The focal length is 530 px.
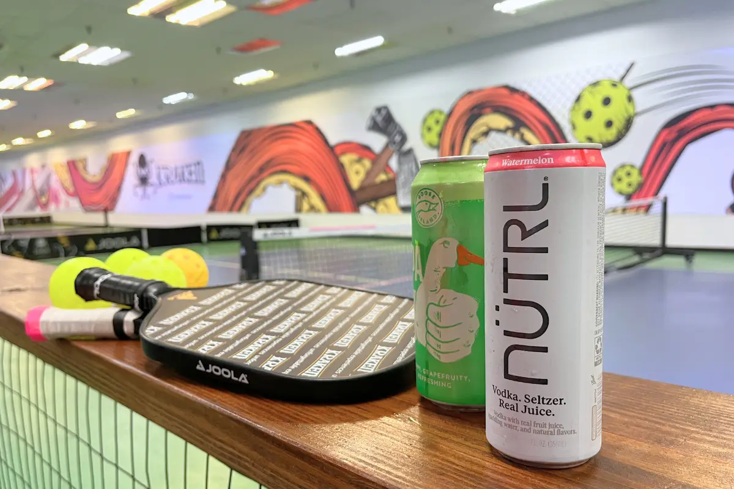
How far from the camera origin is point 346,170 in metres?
10.6

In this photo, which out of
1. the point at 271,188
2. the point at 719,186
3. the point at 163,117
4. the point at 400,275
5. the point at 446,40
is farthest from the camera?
the point at 163,117

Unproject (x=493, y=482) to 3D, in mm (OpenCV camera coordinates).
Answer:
(98, 185, 408)

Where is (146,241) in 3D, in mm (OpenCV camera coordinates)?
(-3839, -48, 9156)

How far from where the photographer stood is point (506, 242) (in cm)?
40

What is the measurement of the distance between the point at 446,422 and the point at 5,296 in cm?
114

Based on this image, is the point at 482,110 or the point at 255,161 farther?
the point at 255,161

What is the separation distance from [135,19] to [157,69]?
2.82m

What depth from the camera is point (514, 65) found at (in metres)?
8.00

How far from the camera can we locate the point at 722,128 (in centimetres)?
634

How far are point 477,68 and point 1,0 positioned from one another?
6338 millimetres

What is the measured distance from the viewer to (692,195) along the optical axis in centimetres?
672

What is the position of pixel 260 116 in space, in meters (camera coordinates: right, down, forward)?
(-2.50, -3.00, 12.30)

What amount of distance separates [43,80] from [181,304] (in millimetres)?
11086

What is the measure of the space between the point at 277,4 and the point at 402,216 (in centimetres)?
436

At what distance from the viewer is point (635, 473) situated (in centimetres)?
41

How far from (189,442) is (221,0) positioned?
6.48 meters

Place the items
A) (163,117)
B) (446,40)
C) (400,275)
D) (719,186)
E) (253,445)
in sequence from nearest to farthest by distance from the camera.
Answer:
(253,445) → (400,275) → (719,186) → (446,40) → (163,117)

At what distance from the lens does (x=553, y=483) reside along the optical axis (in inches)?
15.8

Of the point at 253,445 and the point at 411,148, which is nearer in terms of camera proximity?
the point at 253,445

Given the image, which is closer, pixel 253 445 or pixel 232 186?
pixel 253 445

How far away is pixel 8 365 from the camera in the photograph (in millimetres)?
1189

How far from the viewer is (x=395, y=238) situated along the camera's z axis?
8008 millimetres
